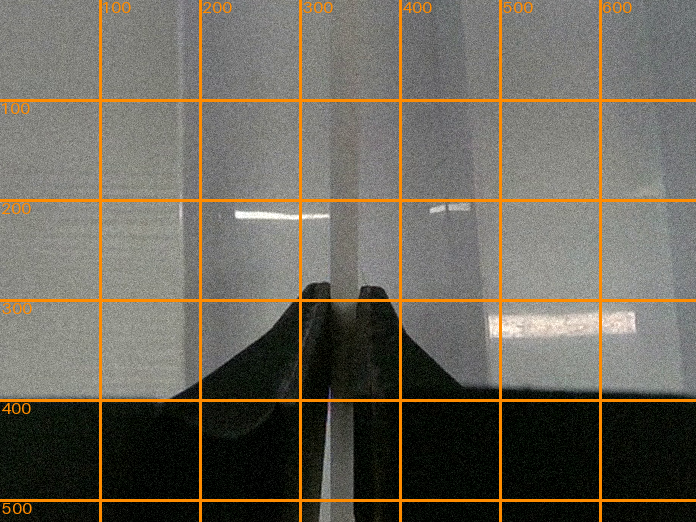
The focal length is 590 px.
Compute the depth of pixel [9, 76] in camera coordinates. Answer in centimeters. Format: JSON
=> {"answer_cm": 20.5}
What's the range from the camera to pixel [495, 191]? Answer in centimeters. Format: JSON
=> {"answer_cm": 20.2}
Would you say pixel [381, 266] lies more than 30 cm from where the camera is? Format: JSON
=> {"answer": false}
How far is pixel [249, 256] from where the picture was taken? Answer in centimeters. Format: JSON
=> {"answer_cm": 20.1}
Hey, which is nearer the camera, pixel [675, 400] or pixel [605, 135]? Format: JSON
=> {"answer": "pixel [675, 400]"}
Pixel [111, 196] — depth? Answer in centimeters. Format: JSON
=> {"answer_cm": 20.4}
